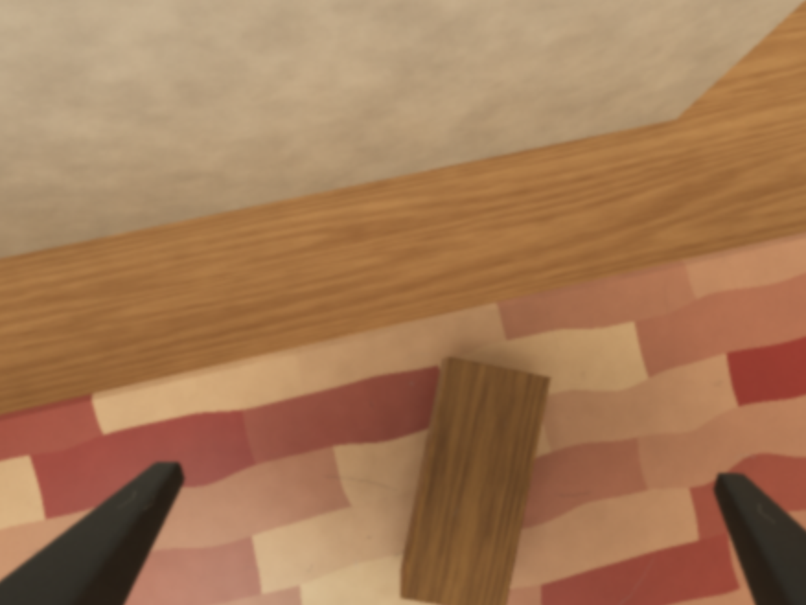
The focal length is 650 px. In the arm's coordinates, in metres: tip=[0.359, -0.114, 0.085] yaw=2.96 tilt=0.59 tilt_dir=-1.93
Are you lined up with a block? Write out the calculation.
Block: pixel (473, 486)
Going straight down, the gripper lands at: (431, 446)
Error right in the picture ≈ 0.011 m
Error up in the picture ≈ -0.011 m
Picture right, in the arm's axes = (cos(yaw), sin(yaw)) = (cos(2.96), sin(2.96)) = (-0.984, 0.181)
Picture up, in the arm's axes = (-sin(yaw), cos(yaw)) = (-0.181, -0.984)
Move = error right · picture right + error up · picture up = 0.011 · (-0.984, 0.181) + (-0.011) · (-0.181, -0.984) = (-0.009, 0.013) m
New position = tip + move = (0.359, -0.114) + (-0.009, 0.013) = (0.350, -0.101) m
Length of the move = √((-0.009)² + 0.013²) = 0.016 m
Lined up (within 0.02 m)? 0.016 < 0.02, so yes
